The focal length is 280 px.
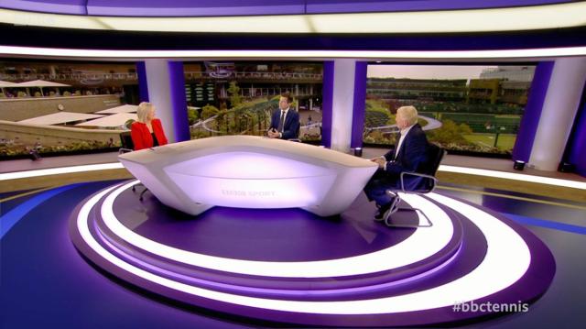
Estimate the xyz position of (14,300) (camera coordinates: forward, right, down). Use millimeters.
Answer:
(2180, -2202, 1070)

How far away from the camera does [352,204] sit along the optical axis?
352 centimetres

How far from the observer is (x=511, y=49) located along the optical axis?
347 centimetres

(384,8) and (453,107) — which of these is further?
(453,107)

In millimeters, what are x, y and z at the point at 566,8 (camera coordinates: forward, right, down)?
(2625, 2599, -1480)

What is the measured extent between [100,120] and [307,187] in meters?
6.39

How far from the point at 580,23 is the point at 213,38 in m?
4.50

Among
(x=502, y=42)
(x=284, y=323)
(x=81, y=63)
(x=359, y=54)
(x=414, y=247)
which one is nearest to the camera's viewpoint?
(x=284, y=323)

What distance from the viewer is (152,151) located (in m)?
3.04

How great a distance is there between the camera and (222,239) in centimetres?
269

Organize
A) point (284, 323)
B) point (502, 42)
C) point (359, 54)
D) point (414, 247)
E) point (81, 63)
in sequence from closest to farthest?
point (284, 323) < point (414, 247) < point (502, 42) < point (359, 54) < point (81, 63)

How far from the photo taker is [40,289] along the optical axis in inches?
90.4

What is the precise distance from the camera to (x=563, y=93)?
5.41 m

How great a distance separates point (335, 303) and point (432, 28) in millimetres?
3589

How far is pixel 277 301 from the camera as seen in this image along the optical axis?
6.73 ft

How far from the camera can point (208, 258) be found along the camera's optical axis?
2385 mm

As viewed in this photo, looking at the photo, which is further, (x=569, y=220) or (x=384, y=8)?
(x=569, y=220)

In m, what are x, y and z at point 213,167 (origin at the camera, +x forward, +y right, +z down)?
(2.88, -0.83, 0.03)

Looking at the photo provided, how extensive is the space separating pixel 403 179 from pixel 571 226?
2619 mm

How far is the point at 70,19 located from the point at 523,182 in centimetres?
785

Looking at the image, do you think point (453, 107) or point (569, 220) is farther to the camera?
point (453, 107)

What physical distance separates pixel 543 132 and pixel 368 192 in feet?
16.9

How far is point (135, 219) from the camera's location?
3.10 m
